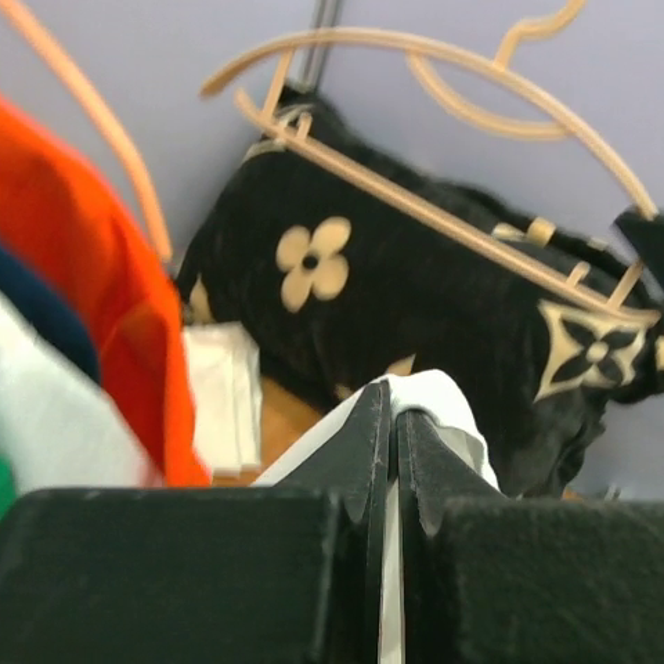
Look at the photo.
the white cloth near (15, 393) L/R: left
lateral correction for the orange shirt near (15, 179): left
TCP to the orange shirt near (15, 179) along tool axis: 10.0 centimeters
